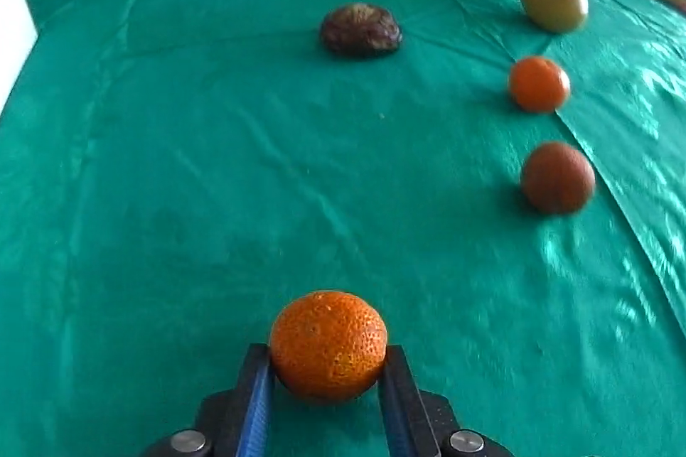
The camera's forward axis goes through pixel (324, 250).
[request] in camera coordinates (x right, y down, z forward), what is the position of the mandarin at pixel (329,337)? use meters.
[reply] (0.002, 0.023, 0.106)
